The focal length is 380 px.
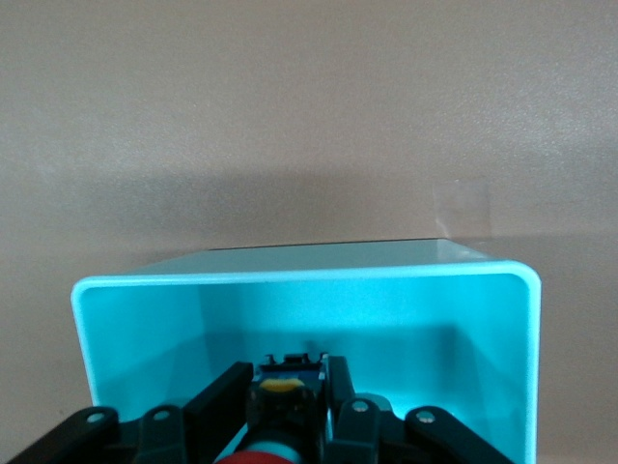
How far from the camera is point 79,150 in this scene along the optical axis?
0.20 metres

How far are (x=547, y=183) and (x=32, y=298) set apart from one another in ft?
0.92

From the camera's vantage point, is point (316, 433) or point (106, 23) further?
point (106, 23)

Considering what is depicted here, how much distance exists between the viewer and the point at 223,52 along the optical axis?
176 mm

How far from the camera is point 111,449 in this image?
0.10 m

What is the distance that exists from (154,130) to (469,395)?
0.647 feet

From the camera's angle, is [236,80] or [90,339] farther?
[236,80]

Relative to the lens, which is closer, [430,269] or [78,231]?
[430,269]

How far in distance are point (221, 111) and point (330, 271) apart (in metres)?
0.10

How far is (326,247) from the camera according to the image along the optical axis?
6.83 inches

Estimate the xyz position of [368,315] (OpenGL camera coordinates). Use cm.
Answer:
(2.8, -4.0, -18.9)

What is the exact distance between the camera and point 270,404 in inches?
4.91

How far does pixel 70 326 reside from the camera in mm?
216

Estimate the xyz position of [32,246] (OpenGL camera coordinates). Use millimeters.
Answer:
(-159, -6, -210)

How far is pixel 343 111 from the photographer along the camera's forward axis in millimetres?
173

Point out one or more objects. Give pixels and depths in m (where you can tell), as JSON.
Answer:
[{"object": "red button", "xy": [266, 457]}, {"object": "cyan box", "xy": [309, 277], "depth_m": 0.124}]

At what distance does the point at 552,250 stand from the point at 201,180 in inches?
6.74

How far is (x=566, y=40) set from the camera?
155 millimetres
